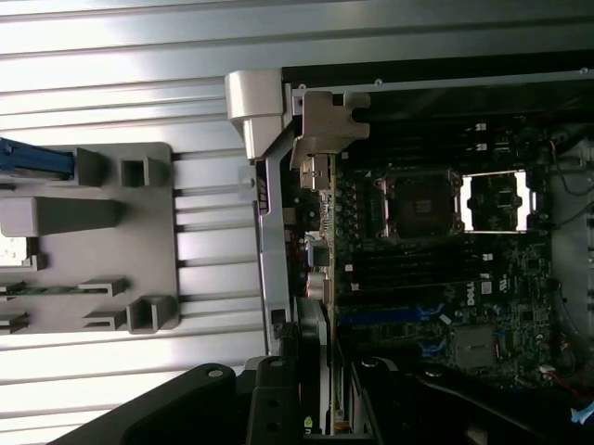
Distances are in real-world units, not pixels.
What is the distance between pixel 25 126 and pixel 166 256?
21.2 cm

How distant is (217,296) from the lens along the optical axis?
412 millimetres

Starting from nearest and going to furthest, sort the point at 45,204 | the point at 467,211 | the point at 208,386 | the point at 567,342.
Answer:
the point at 208,386 < the point at 45,204 < the point at 467,211 < the point at 567,342

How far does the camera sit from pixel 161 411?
0.082m

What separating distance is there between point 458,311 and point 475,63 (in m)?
0.266

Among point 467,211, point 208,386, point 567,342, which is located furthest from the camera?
point 567,342

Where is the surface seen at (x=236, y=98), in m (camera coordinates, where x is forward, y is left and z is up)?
(0.237, 0.039, 0.084)

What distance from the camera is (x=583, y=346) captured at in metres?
0.408

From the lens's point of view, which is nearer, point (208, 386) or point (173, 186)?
point (208, 386)

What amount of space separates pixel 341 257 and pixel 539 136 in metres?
0.251

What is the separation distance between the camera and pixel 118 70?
39.5 centimetres

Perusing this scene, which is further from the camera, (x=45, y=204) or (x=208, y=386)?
(x=45, y=204)

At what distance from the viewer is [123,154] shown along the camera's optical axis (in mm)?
396

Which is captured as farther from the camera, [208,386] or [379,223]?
[379,223]

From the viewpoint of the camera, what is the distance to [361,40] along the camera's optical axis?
0.393 m

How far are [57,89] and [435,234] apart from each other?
17.40 inches

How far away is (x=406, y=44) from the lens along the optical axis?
1.292ft

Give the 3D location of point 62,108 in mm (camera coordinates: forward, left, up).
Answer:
(398, 257, 130)

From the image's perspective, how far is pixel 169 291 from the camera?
1.334 ft

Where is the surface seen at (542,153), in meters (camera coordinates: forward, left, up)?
(0.391, -0.267, 0.080)

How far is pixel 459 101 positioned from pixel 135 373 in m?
0.442

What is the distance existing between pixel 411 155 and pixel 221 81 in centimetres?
22.0

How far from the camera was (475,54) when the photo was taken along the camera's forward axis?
394 mm
